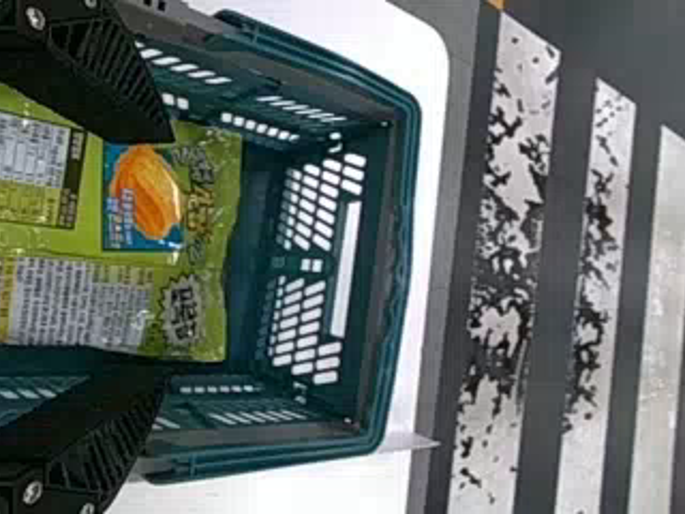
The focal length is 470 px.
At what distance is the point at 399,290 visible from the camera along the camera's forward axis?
270 millimetres

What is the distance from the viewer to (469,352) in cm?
169.7

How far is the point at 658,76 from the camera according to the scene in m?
2.535

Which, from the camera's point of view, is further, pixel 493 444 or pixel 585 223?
pixel 585 223

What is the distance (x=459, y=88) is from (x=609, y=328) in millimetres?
1485

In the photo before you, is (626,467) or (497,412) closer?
(497,412)

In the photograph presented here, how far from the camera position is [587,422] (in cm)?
220.6

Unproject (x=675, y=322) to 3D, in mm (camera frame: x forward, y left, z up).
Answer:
(2771, -1977, -389)

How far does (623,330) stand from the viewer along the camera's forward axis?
2396 millimetres

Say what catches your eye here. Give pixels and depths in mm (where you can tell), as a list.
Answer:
- crate (397, 247): 274 mm
- green bag (112, 258)

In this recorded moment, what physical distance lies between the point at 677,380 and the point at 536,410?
58.28 inches

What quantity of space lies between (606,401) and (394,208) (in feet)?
8.251

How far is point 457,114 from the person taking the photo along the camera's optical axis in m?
1.589

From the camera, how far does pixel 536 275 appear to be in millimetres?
1925

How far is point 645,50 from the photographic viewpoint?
2.437 metres

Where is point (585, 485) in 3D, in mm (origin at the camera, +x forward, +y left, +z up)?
(2214, -1154, -1086)

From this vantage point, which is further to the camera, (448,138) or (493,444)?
(493,444)

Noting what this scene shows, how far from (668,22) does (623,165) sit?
0.981m
